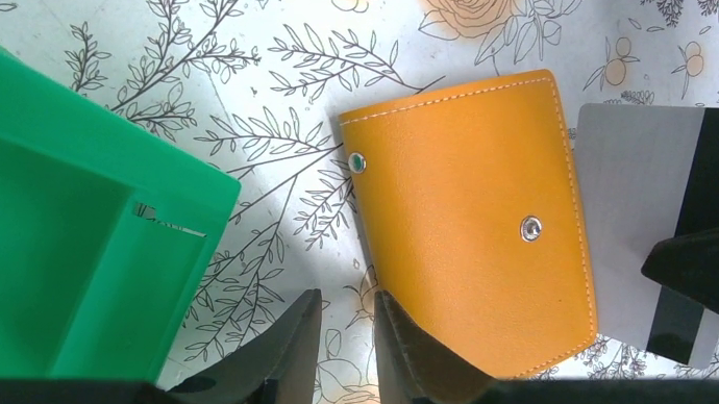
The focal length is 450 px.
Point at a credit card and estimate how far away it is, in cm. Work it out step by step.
Pixel: (640, 195)
Edge pixels: (612, 337), (688, 107)
Size in the image = sqrt((688 - 612)^2 + (337 - 107)^2) = 242 px
True size ≈ 8.3 cm
Depth = focal length * true size / size in the image = 450 * 8.3 / 242 = 15.4 cm
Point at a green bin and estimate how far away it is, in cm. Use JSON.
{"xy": [35, 216], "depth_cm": 12.1}
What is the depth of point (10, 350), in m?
0.123
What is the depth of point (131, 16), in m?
0.125
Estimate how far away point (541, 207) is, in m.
0.155
